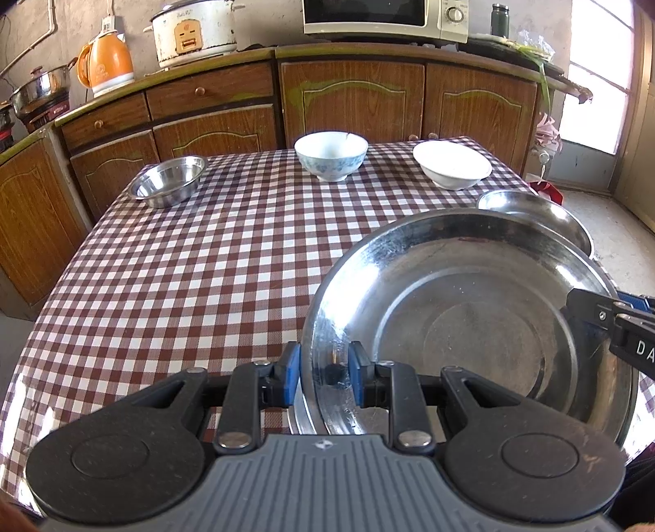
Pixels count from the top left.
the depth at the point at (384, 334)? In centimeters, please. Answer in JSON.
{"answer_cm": 18.7}
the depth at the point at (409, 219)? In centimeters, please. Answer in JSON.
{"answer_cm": 20.5}
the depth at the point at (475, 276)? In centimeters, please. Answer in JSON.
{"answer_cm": 20.2}
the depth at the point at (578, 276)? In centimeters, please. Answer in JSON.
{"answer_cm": 16.6}
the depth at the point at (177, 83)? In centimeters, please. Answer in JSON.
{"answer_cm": 63.6}
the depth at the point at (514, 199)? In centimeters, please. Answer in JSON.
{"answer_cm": 45.9}
